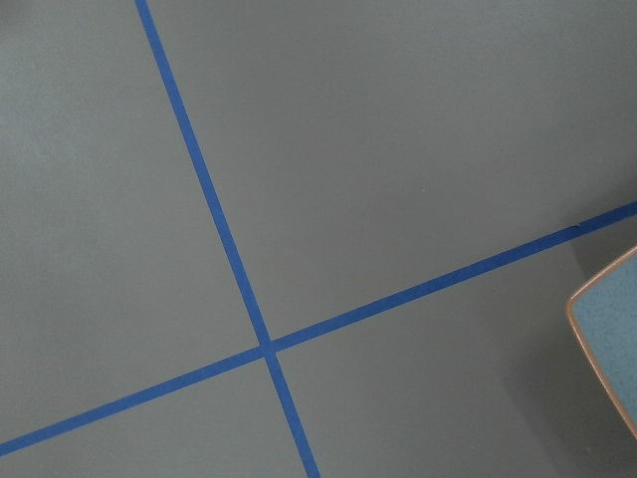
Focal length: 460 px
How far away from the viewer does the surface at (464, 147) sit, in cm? Approx. 38.0 centimeters.
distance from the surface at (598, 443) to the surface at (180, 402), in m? Approx. 0.336 meters.
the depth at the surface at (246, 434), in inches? Approx. 15.1 inches.
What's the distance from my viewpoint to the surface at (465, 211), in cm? Approx. 37.7 centimeters.
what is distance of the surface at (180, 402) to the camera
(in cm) Approx. 39.0 centimeters.
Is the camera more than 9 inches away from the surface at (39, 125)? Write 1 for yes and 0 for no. 1
